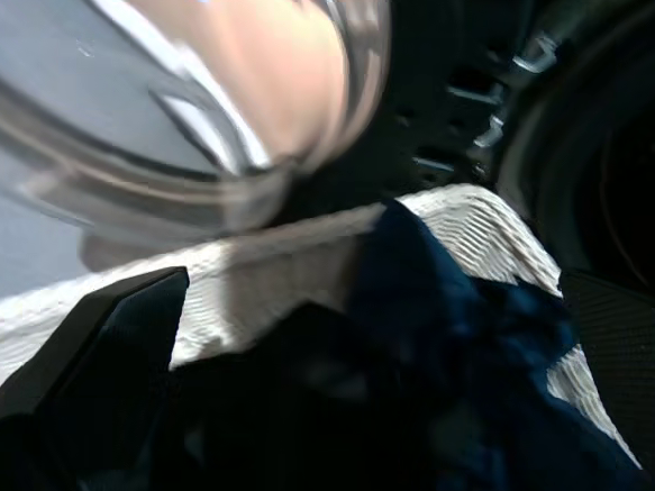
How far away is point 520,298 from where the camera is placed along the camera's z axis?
0.974 feet

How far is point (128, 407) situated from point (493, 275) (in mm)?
308

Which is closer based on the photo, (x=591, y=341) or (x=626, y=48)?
(x=591, y=341)

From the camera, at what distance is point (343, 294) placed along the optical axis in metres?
0.30

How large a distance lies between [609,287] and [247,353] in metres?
0.23

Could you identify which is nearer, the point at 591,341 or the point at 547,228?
the point at 591,341

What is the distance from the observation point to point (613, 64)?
0.23m

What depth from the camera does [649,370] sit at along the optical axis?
0.08 metres

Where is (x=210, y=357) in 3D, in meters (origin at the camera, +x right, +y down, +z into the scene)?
(-0.073, 0.070, 0.276)

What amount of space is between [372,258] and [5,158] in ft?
0.70

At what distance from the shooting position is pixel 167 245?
0.29 meters

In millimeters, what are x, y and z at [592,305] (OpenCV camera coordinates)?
(58, 13, 95)

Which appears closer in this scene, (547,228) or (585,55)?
(585,55)

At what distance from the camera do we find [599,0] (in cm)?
21.2

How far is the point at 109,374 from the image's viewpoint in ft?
0.25

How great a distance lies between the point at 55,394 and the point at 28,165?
0.22m

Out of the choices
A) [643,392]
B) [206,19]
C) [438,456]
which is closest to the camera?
[643,392]

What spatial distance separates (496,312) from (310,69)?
0.631 ft

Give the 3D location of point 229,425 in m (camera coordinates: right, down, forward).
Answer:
(-0.058, 0.108, 0.263)

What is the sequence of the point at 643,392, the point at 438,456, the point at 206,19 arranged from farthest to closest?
the point at 438,456, the point at 206,19, the point at 643,392

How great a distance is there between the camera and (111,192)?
0.25m

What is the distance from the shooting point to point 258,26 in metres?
0.19
